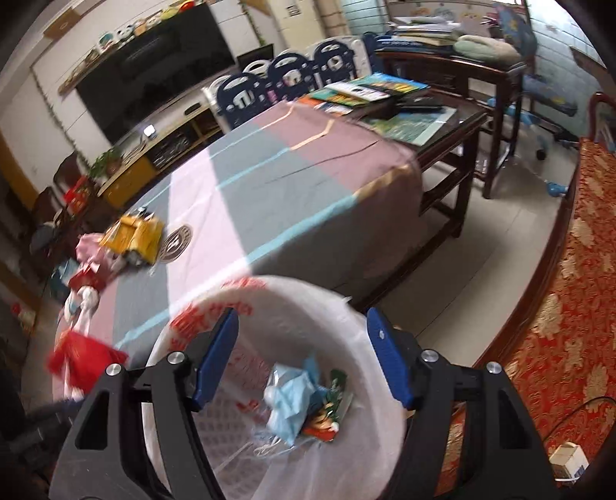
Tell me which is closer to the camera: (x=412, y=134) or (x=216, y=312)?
(x=216, y=312)

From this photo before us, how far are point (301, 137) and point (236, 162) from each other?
0.480 ft

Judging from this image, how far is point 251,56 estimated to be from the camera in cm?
191.5

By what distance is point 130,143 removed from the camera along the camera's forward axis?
193.2 centimetres

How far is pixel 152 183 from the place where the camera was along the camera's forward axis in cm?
204.7

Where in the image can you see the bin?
(384, 389)

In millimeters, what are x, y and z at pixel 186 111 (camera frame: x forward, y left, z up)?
(2014, 1296, 1494)

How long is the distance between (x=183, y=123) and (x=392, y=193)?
233.4cm

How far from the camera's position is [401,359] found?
0.074m

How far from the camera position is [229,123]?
138.2 centimetres

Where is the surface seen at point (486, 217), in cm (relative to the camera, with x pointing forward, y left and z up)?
(70.1, -68.6, 12.0)

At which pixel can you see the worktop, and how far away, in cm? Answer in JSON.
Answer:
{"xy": [289, 192], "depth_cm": 33.9}

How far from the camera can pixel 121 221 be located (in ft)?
1.177

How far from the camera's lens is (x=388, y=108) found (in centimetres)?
41.2

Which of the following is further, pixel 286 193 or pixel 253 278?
pixel 286 193

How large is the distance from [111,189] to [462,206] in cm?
275.9

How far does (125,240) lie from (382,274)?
0.481m

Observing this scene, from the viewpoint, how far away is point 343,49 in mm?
1306

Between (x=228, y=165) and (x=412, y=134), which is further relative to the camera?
(x=228, y=165)
